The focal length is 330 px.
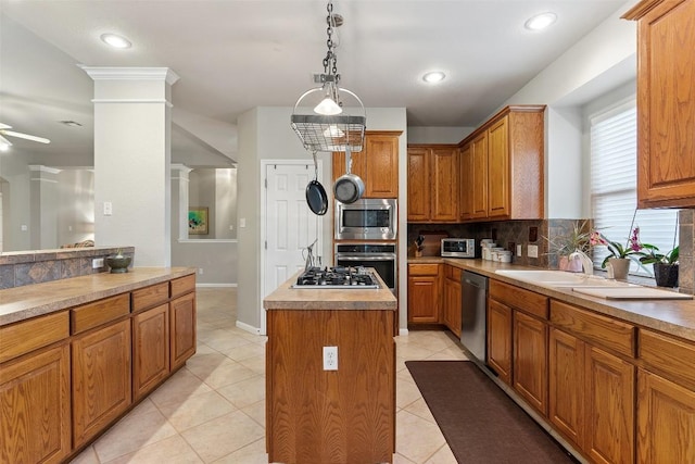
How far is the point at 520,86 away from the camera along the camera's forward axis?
3.32 m

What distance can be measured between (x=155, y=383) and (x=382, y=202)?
2669mm

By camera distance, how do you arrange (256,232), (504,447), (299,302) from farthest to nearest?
(256,232) → (504,447) → (299,302)

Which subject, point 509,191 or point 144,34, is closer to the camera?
point 144,34

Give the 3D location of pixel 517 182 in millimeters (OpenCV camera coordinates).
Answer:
(1548, -455, 3021)

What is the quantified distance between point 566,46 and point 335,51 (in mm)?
1802

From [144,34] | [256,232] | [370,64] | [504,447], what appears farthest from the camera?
[256,232]

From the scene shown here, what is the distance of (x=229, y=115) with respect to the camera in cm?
419

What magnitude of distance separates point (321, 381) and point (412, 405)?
3.39 feet

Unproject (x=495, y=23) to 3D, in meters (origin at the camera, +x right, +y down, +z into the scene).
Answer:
(1.03, -1.45, 2.31)

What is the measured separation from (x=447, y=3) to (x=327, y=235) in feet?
8.26

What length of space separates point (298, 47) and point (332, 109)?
3.92ft

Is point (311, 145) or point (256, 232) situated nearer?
point (311, 145)

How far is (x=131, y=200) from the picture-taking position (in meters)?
3.04

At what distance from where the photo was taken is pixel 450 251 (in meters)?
4.18

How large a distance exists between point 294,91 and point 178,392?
2938mm

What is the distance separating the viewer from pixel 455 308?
3.55 metres

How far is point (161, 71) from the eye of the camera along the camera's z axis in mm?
2998

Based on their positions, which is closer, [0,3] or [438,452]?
[438,452]

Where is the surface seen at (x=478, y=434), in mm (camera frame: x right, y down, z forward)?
(784, 1211, 1988)

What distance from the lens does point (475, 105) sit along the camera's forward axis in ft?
12.7

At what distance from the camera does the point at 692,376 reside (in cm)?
112

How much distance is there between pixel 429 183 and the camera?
169 inches
